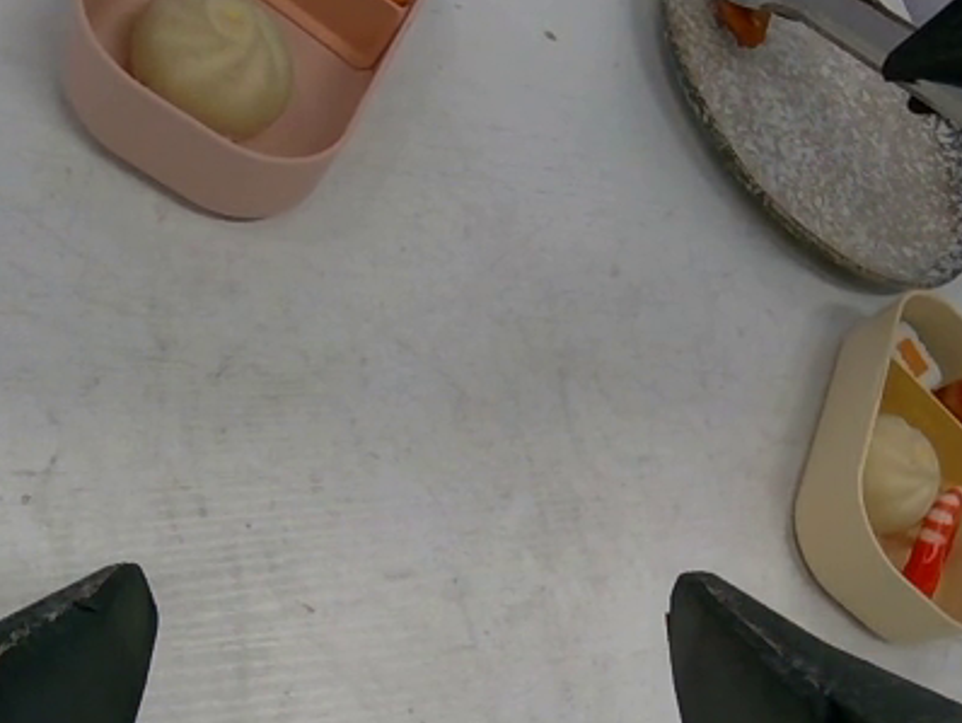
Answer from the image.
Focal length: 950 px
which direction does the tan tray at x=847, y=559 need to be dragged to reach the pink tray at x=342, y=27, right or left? left
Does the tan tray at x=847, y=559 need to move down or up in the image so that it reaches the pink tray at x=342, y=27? up
